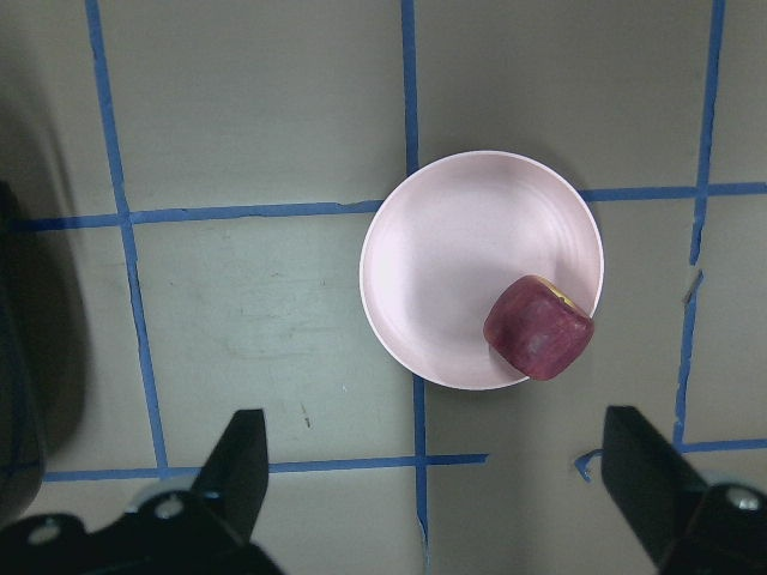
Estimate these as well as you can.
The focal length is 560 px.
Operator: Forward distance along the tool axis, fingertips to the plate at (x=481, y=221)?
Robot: The plate at (x=481, y=221): 31.8 cm.
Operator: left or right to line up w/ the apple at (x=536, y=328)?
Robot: Right, judging by the image.
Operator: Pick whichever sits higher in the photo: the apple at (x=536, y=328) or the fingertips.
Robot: The apple at (x=536, y=328) is higher in the photo.
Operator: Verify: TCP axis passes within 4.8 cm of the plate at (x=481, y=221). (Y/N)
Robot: N
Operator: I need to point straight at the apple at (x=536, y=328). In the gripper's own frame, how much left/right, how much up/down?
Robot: Move the gripper 8.8 cm right and 4.5 cm down.
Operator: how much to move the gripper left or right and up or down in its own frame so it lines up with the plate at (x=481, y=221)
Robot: Aligning the claw with the plate at (x=481, y=221) in gripper coordinates takes 5.4 cm right and 2.8 cm up.
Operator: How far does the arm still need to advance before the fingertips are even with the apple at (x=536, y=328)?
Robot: Around 25.1 cm forward.
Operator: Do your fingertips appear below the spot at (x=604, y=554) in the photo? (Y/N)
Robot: N.
